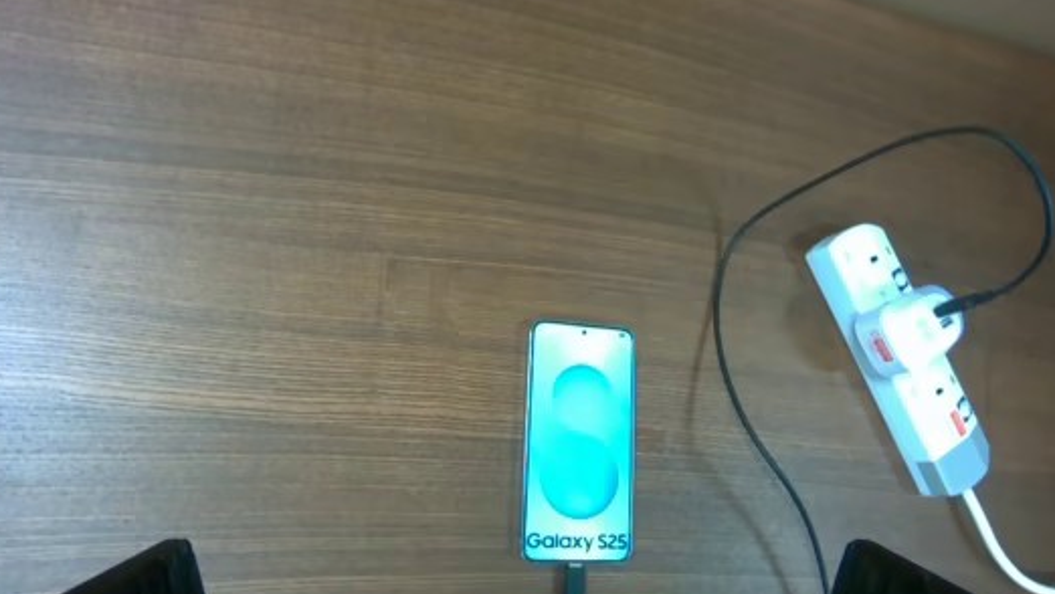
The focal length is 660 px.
the phone at <579, 435> how wide
A) 3.4 cm
B) 6.9 cm
-> B
length the phone at <579, 435> please
A) 21.8 cm
B) 14.5 cm
C) 9.7 cm
-> B
How distant is the phone at <579, 435> from the white plug block at <853, 261>?
A) 153.9 cm
B) 45.2 cm
C) 83.4 cm
D) 24.5 cm
-> D
